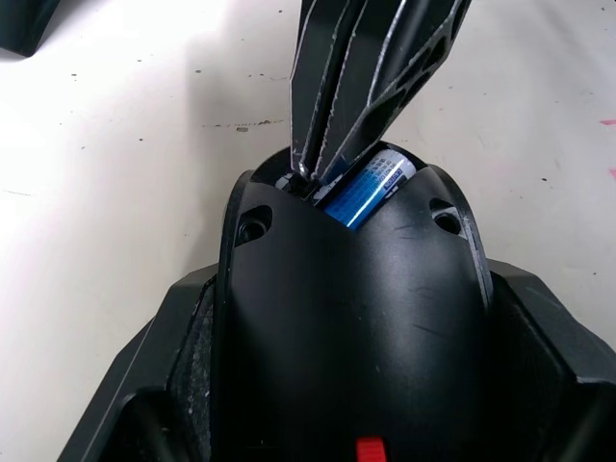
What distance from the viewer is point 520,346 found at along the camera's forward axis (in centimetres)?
6.7

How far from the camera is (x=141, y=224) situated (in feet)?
0.399

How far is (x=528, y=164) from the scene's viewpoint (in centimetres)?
12.3

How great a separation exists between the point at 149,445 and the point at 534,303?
0.228ft

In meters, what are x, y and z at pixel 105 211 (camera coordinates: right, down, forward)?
(-0.067, -0.006, 0.125)

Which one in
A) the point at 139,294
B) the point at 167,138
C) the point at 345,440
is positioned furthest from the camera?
the point at 167,138

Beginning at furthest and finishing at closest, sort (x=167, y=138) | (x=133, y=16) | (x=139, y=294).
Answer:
(x=133, y=16) > (x=167, y=138) > (x=139, y=294)

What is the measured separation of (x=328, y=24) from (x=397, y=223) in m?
0.043

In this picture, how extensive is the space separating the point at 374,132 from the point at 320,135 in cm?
1.2

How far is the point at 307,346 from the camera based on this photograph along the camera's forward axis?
2.74 inches

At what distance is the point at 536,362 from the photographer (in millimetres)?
62

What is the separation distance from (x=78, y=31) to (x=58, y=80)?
0.034 metres

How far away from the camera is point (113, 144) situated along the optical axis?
0.139 meters

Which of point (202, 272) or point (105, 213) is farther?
point (105, 213)

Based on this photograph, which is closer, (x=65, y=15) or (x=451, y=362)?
(x=451, y=362)

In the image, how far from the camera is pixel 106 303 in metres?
0.109

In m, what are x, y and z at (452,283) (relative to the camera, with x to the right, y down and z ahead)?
(0.029, 0.011, 0.075)

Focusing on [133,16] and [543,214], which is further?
[133,16]

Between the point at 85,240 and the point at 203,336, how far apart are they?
7.5cm

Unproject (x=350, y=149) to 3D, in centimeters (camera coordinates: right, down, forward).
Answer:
(1.0, -1.7, 8.3)

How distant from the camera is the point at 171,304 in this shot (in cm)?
7.0

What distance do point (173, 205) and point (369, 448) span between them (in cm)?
9.3

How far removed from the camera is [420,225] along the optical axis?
7.9 cm
